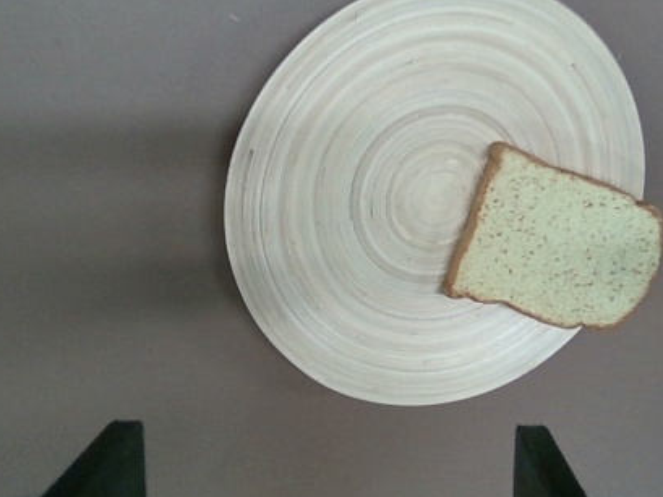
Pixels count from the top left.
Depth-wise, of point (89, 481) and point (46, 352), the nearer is point (89, 481).
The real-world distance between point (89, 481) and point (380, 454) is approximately 0.413 m.
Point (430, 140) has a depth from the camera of 0.427 m.
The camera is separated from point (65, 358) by 0.431 m.
